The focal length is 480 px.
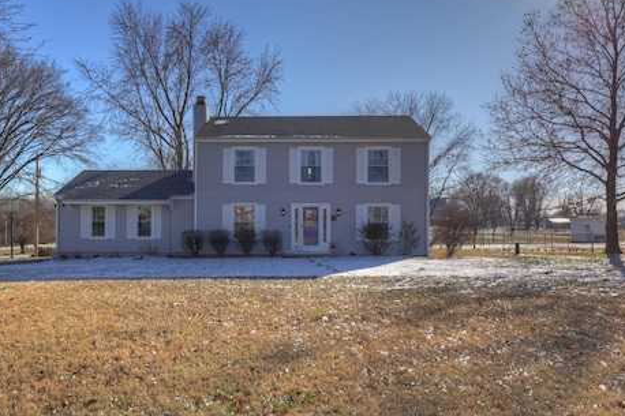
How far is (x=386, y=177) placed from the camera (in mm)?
18774

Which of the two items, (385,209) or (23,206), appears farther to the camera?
(23,206)

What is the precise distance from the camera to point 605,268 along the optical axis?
1442cm

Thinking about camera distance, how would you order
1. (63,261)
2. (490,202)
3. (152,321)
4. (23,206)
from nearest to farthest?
(152,321) → (63,261) → (23,206) → (490,202)

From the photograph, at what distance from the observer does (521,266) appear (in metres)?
14.7

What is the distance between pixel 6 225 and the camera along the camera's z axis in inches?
1512

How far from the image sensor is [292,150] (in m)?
18.4

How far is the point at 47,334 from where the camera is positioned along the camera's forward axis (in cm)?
565

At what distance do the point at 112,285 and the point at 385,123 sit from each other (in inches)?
542

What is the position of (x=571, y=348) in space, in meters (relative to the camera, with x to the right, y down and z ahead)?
(3.04, 1.66, 6.02)

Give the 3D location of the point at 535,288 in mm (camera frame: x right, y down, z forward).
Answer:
(4354, 1581, 9943)

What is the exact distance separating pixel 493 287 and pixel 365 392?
6549 mm

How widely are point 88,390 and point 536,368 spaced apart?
4.38 meters

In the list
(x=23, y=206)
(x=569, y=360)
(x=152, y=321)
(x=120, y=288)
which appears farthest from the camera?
(x=23, y=206)

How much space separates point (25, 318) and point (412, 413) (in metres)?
5.46

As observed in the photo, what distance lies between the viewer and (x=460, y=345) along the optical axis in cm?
588

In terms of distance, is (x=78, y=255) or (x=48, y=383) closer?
(x=48, y=383)

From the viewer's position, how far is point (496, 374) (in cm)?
495

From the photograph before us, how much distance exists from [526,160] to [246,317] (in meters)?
17.7

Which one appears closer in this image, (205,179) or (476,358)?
(476,358)

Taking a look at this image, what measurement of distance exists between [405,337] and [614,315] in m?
3.85

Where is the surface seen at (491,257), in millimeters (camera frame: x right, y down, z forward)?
(6790, 1871, 19149)

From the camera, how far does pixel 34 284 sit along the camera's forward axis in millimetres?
9869
